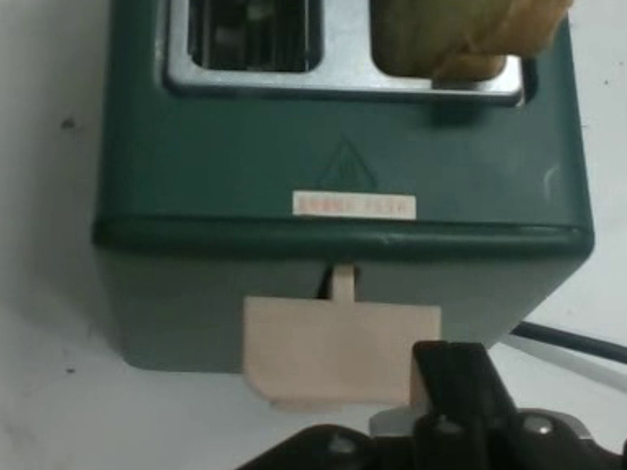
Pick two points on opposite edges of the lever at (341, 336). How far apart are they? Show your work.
Physical size: about 3.4 cm
Endpoints: (340, 266), (343, 404)
Size in pixels = sqrt((343 - 340)^2 + (404 - 266)^2) = 138 px
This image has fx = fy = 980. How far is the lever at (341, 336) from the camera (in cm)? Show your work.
Depth = focal length * physical size / size in pixels = 980 * 3.4 / 138 = 24.1 cm
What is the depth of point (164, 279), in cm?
25.6
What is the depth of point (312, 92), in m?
0.249
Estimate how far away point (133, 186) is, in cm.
23.9
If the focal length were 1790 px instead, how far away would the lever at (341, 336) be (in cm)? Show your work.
Depth = focal length * physical size / size in pixels = 1790 * 3.4 / 138 = 44.1 cm
